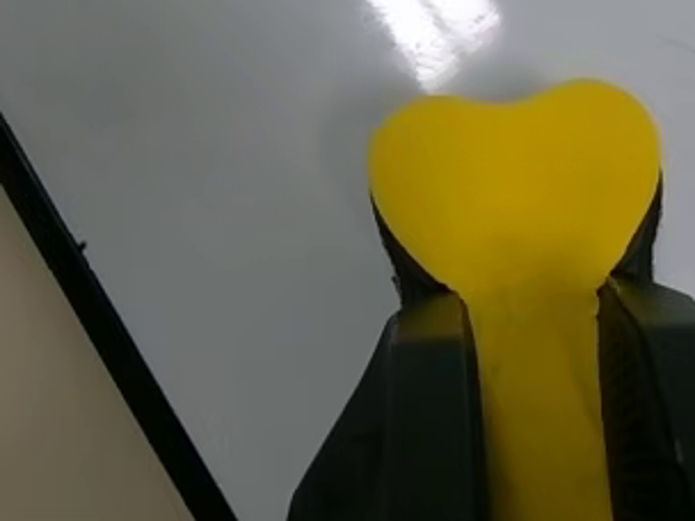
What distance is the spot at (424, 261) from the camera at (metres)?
0.097
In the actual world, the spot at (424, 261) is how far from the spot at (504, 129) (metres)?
0.018
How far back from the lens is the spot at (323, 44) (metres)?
0.116
